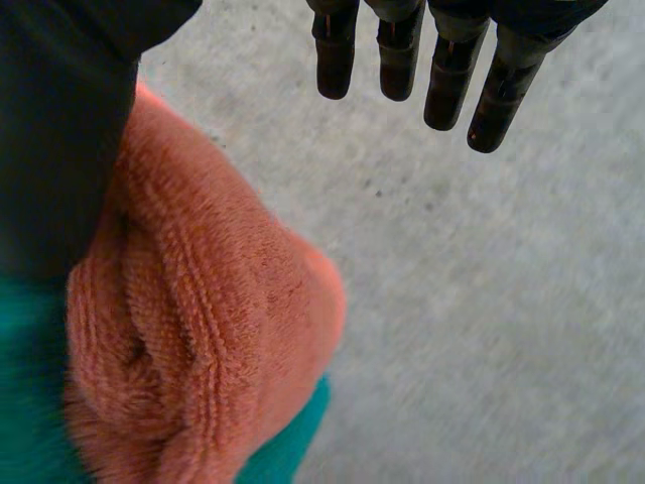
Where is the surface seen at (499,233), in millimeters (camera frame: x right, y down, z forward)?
(260, -8, 571)

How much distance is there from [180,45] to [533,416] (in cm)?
76.5

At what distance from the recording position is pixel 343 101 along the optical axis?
0.56 metres

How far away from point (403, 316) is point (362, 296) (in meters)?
0.07

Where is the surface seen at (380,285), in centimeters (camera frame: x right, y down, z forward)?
(9.2, 7.0, 59.4)

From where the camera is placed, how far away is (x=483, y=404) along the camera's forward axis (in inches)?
24.12

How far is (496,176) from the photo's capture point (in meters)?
0.56

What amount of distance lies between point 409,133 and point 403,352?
0.33m

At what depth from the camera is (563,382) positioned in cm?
59.8

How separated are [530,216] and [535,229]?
2.1 centimetres

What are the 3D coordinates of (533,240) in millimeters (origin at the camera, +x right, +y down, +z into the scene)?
(309, 2, 569)

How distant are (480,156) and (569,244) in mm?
183

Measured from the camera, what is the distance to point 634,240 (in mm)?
559

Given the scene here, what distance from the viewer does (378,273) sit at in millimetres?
592

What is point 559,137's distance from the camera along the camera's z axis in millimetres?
546

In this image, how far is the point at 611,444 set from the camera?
60.7cm

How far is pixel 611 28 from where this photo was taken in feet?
1.71

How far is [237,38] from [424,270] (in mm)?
426
